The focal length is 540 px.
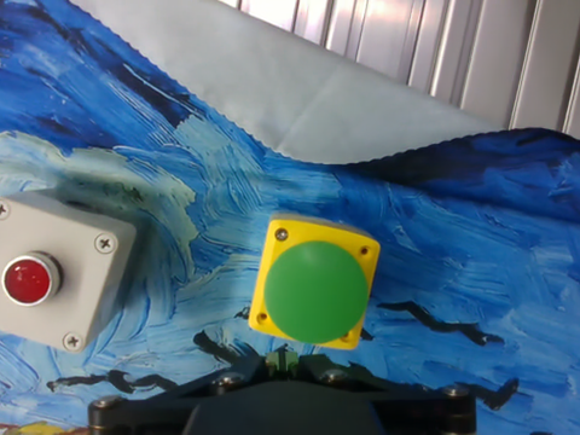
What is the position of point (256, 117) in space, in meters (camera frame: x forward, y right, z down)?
(0.382, -0.023, -0.070)

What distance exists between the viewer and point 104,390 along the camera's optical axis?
40.3cm

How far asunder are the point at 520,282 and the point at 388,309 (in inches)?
3.92

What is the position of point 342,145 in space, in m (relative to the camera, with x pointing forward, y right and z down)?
(0.384, 0.037, -0.051)

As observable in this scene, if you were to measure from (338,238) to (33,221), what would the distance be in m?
0.175

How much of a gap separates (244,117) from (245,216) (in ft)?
0.231

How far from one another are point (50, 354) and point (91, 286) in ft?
0.399

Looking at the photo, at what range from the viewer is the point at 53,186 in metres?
0.382

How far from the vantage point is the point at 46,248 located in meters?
0.309

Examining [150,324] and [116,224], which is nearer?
[116,224]

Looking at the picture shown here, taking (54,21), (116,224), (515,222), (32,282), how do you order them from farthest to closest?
(515,222), (54,21), (116,224), (32,282)

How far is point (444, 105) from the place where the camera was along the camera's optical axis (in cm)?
37.8

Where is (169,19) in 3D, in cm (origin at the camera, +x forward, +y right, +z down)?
(36.6, -8.1, -13.2)

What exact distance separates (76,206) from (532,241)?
319 millimetres

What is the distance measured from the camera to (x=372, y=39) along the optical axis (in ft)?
1.256

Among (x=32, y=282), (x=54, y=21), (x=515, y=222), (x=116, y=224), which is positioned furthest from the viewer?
(x=515, y=222)

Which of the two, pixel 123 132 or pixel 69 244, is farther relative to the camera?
pixel 123 132

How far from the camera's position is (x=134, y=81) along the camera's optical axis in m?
0.378

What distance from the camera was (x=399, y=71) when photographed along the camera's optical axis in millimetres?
386

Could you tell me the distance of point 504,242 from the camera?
0.401m

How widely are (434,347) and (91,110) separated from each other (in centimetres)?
30.1

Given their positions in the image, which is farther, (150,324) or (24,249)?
(150,324)

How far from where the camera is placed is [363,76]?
37.5 centimetres
